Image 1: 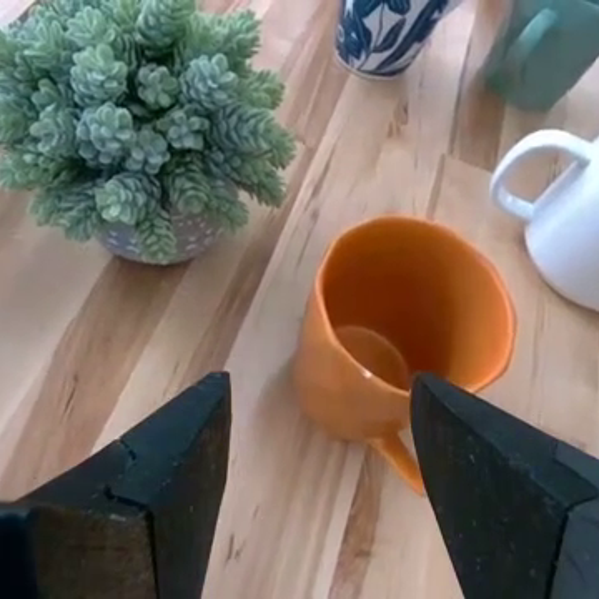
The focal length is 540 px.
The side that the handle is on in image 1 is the right.
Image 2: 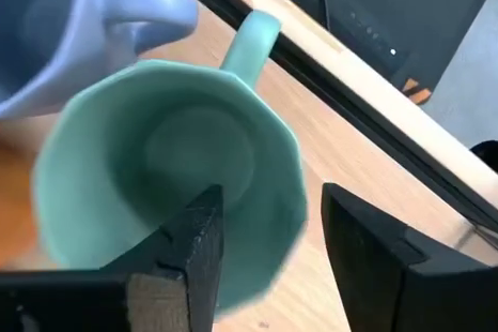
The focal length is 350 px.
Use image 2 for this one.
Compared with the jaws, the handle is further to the left in the image.
